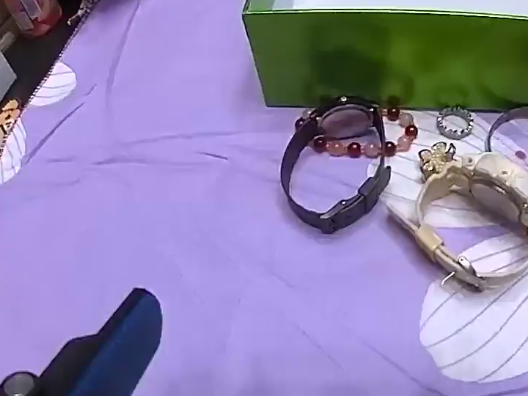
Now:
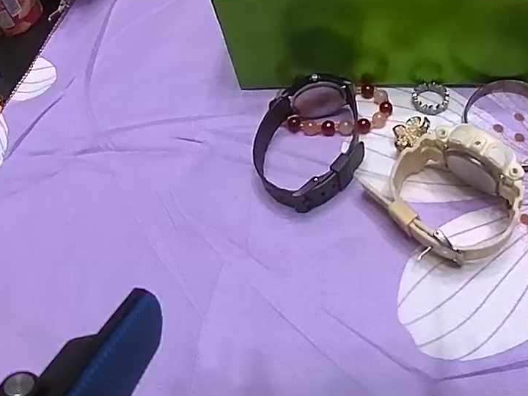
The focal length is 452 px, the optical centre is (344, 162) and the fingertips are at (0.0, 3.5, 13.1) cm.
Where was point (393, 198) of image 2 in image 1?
[418, 223]
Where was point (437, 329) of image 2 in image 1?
[457, 352]
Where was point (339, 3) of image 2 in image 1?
[367, 24]
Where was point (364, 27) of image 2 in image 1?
[389, 48]
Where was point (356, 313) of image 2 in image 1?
[379, 334]
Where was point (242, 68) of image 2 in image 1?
[268, 85]
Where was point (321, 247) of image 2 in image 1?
[346, 268]
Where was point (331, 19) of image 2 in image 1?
[357, 39]
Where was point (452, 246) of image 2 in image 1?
[475, 273]
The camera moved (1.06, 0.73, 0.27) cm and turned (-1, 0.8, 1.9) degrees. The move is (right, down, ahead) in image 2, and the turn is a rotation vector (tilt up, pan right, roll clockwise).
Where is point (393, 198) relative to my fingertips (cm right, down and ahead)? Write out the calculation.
Match in image 1: (418, 223)
Lens distortion: too large to triangulate
Estimated depth ≈ 22.4 cm
Right of the camera = (x − centre x) × depth ÷ focal length = (393 − 344) × 22.4 ÷ 452 = 2.4 cm
Down from the camera = (y − centre y) × depth ÷ focal length = (198 − 162) × 22.4 ÷ 452 = 1.8 cm
Offset = (right, down, depth) − fingertips = (2.4, 1.8, 22.4) − (0.0, 3.5, 13.1) = (2.4, -1.7, 9.3) cm
Would the fingertips close on that exact spot? no
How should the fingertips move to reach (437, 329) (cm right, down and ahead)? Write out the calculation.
Match in image 1: (457, 352)
Lens distortion: too large to triangulate
Estimated depth ≈ 18.7 cm
Right of the camera ≈ 4.1 cm
Down from the camera ≈ 7.4 cm
Offset = (right, down, depth) − fingertips = (4.1, 7.4, 18.7) − (0.0, 3.5, 13.1) = (4.1, 3.9, 5.6) cm
Would the fingertips close on that exact spot? no
